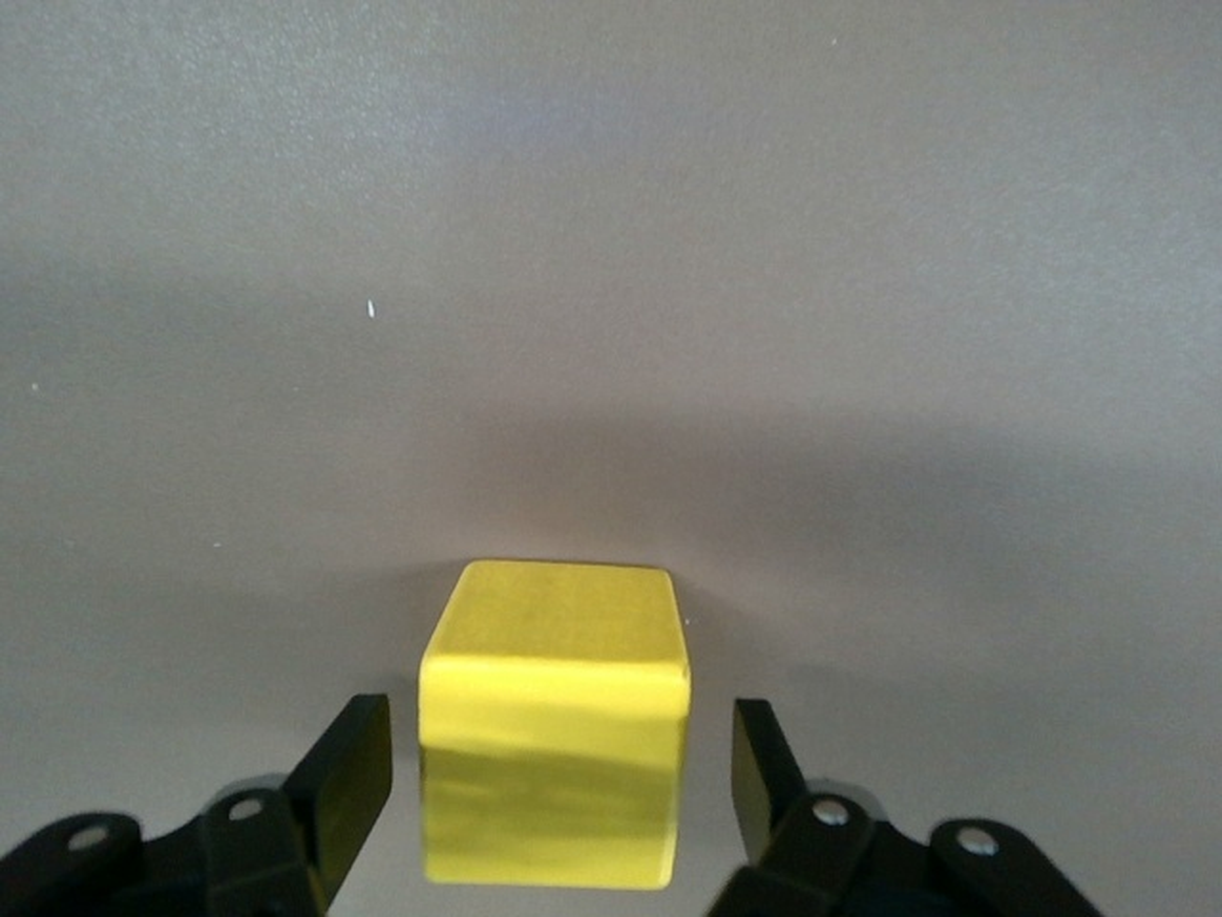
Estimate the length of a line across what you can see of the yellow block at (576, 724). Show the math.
Real span ≈ 4.9 cm
Endpoints: (421, 719), (686, 729)
Apparent span = √((686 − 421)² + (729 − 719)²) = 265 px
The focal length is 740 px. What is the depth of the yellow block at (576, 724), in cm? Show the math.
Distance from the camera = focal length × real span ÷ apparent span = 740 × 4.9 ÷ 265 = 13.7 cm
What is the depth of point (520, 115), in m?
0.157
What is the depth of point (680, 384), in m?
0.171
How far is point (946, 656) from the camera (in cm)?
18.8
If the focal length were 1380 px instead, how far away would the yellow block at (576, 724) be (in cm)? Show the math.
Distance from the camera = focal length × real span ÷ apparent span = 1380 × 4.9 ÷ 265 = 25.5 cm
